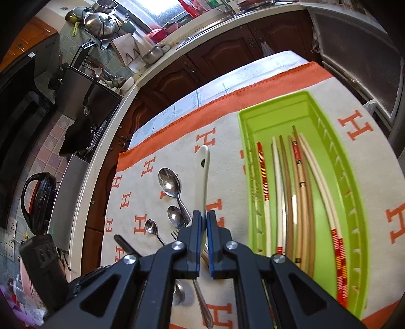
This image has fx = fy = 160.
What's the camera depth reading for point (x=84, y=175) (m)? Answer: Estimated at 0.461 m.
Point (x=293, y=96) and point (x=96, y=154): how much farther off is the second one (m)? Answer: By about 0.302 m.
From the viewpoint of this shot, is point (x=75, y=221) under 0.7 m away? Answer: Yes.
Estimate how far from the lens point (x=201, y=79) is. Use m. Answer: I'd estimate 0.744 m.
Is point (x=262, y=233) further away from the camera than point (x=253, y=48)? Answer: No.
Could you tell me how far apart point (x=262, y=233) and point (x=253, y=48) really are (m)? Answer: It's about 0.843 m.
